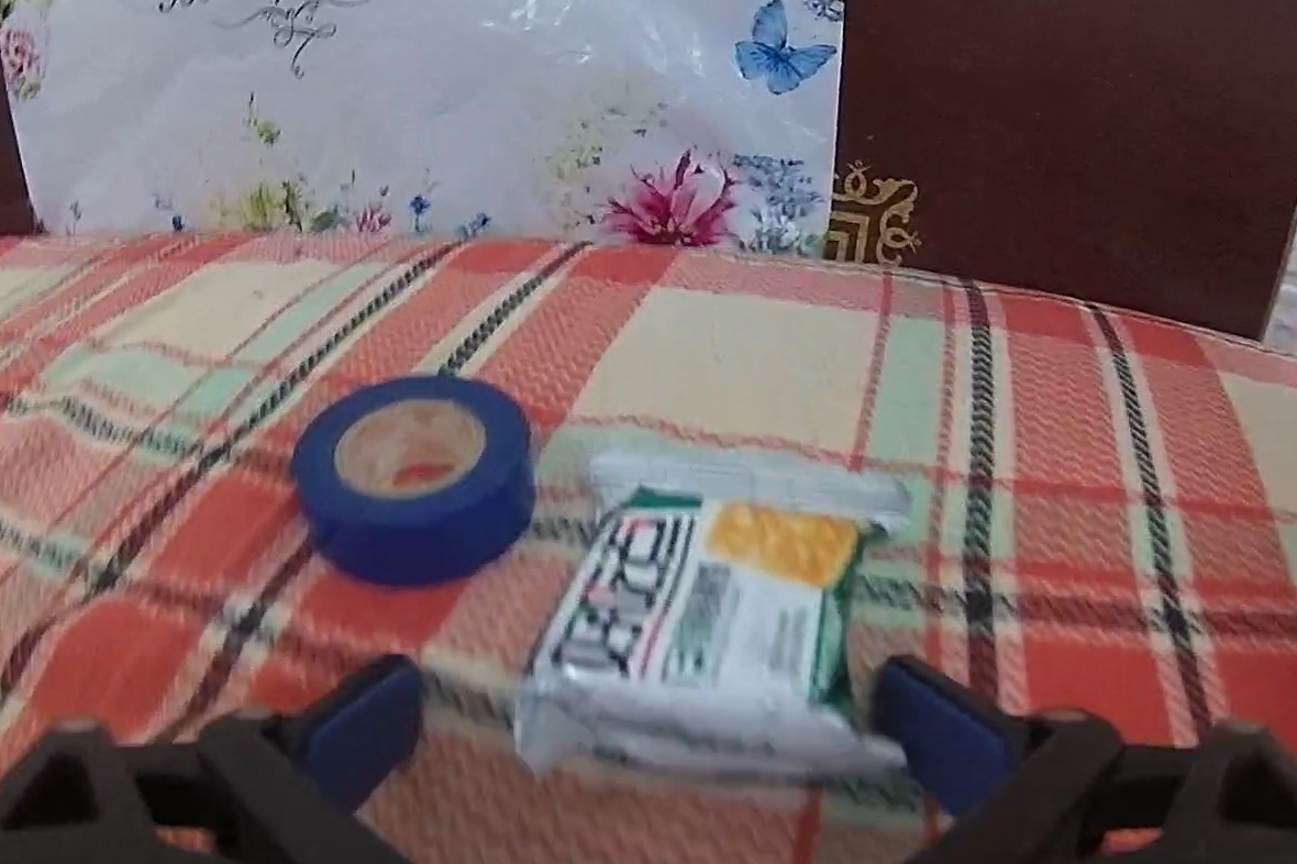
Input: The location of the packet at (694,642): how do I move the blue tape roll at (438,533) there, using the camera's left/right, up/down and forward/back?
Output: Right 50 millimeters, then down 15 millimeters, then back 34 millimeters
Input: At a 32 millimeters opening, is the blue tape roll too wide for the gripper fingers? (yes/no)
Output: Yes
